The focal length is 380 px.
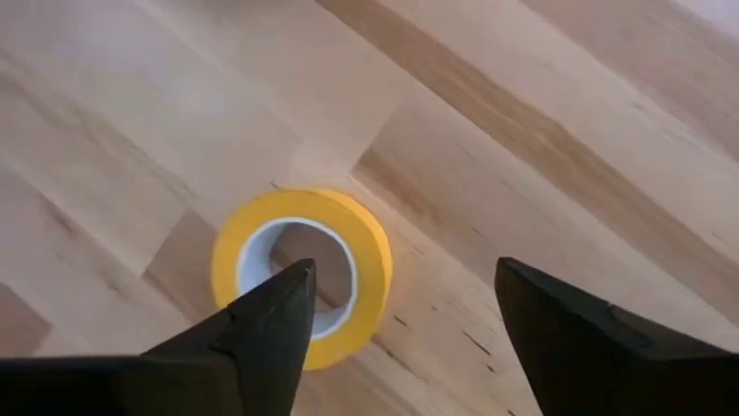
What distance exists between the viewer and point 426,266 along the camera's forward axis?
145mm

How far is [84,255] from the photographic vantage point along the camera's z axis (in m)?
0.161

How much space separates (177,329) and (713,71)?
0.228 meters

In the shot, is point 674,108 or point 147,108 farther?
point 147,108

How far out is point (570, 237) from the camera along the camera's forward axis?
5.43 inches

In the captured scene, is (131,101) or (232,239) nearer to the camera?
(232,239)

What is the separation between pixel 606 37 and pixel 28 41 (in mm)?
235

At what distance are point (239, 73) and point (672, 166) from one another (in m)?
0.167

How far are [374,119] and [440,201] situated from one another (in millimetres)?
40

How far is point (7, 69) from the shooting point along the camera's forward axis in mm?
161

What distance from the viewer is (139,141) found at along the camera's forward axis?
15.6 centimetres

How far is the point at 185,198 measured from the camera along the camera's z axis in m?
0.155

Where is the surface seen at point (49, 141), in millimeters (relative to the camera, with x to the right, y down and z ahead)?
(-142, -29, 161)

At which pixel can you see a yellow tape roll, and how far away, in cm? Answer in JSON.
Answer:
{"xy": [372, 268], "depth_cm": 12.2}

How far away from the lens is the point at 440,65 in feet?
0.460

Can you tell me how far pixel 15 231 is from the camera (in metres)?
0.165

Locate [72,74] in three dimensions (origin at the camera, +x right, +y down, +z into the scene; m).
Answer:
(-0.130, -0.057, 0.158)
